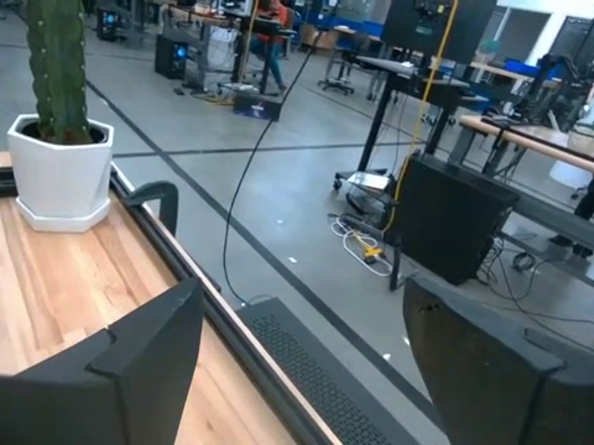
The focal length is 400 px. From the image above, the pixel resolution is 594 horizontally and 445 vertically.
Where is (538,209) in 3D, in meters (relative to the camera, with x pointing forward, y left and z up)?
(2.149, -1.246, 0.067)

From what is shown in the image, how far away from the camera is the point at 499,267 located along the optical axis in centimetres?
257.7

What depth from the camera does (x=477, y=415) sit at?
0.255 feet

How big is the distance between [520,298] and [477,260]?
13.87 inches

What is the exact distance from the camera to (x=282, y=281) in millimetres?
2022

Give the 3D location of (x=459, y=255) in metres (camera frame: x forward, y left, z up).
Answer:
(2.259, -0.888, -0.181)

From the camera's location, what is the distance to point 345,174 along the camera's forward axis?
3.205m

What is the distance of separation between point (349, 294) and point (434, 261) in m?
0.629

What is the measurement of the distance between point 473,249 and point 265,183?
58.88 inches

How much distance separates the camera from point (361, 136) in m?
4.749

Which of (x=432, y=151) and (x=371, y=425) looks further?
(x=432, y=151)

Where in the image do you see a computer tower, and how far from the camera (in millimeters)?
[302, 334], 745 millimeters

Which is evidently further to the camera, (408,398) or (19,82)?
(19,82)

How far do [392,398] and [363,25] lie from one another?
614.2 centimetres

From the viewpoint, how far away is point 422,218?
234.1 cm

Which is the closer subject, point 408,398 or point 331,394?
point 331,394

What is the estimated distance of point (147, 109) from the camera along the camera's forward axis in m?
3.918

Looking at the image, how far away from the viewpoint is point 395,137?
4562 mm
